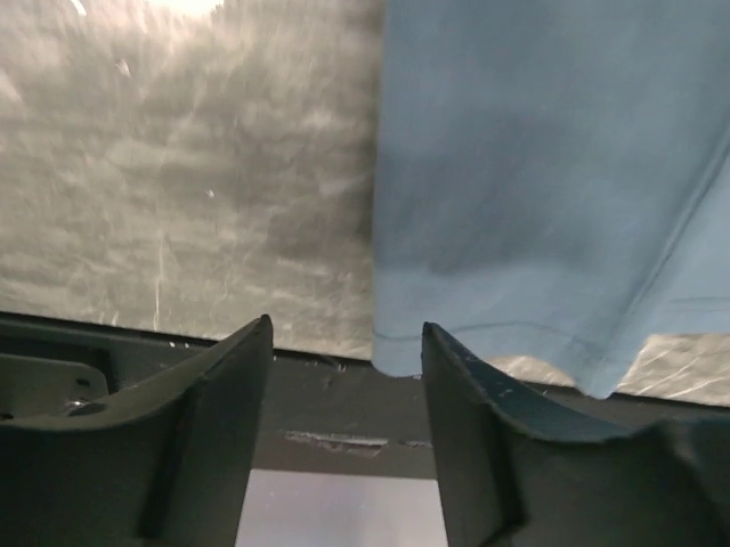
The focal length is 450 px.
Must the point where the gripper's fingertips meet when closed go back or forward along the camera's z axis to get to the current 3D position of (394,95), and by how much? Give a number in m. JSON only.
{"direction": "back", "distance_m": 0.018}

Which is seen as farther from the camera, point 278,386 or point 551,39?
point 278,386

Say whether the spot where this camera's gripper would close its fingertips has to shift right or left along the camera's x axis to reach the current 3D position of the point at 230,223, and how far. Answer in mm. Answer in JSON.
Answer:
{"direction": "left", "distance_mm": 42}

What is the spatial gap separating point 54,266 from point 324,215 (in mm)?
108

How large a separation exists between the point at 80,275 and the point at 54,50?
8.7cm

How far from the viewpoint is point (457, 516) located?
0.093m

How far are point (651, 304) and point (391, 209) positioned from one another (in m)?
0.135

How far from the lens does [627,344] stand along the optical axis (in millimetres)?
219

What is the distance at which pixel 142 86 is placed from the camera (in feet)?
0.412

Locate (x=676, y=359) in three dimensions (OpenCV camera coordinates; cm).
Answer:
(16.7, 4.4, 23.5)

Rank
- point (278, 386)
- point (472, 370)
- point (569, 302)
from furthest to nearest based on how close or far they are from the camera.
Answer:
point (278, 386) > point (569, 302) > point (472, 370)

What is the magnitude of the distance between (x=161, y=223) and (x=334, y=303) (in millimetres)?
75

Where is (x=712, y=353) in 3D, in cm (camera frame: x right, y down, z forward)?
(18.5, 4.1, 23.3)

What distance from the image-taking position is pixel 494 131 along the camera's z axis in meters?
0.141

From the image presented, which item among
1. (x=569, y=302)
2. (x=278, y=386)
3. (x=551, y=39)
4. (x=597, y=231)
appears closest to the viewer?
(x=551, y=39)

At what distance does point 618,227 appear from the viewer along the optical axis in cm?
17.0

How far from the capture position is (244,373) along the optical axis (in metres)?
0.118

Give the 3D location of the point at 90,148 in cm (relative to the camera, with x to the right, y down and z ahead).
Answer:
(-8.5, -4.0, 13.8)

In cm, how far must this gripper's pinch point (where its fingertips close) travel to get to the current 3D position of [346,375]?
8.5

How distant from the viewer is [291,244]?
169 mm

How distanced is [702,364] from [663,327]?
5.1cm

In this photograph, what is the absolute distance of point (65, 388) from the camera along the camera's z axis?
0.214 metres

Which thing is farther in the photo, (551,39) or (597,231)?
(597,231)

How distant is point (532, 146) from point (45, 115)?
15.0cm

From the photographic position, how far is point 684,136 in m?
0.144

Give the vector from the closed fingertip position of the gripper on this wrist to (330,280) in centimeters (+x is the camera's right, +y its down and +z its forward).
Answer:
(-0.8, -1.6, 3.4)

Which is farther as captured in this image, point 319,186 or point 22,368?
point 22,368
